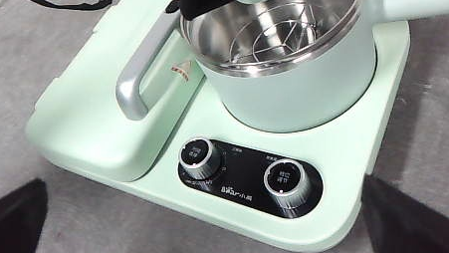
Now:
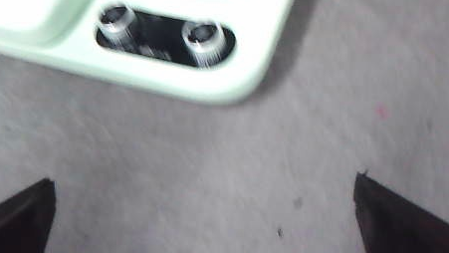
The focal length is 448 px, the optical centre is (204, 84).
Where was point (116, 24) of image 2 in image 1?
[198, 159]
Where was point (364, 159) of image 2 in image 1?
out of view
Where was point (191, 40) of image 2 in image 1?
[272, 184]
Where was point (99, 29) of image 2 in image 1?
[180, 165]
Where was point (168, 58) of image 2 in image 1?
[249, 199]
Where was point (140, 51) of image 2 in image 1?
[222, 189]
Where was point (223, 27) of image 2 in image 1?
[307, 167]
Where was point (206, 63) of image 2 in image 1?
[289, 207]
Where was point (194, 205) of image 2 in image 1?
out of view
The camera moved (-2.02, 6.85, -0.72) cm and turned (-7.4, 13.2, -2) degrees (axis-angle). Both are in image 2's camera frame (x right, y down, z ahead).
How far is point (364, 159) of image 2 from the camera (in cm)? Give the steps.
In image 1: out of view, so can't triangulate
Estimated depth ≈ 36.0 cm
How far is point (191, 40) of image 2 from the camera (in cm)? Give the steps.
In image 1: (272, 184)
Lens distortion: small
With the camera's turn undone = (272, 184) rotated by (7.4, -13.2, 2) degrees = (165, 124)
Disparity in y = 124 - 40 = 84 px
Pixels from centre = 124 - 84 = 40 px
Depth = (focal length · move down - pixels from centre · move ahead) / disparity = (448 · 6.85 - 40 · (-0.72)) / 84 = (3068.8 - (-28.8)) / 84 = 3097.6 / 84 = 36.9 cm
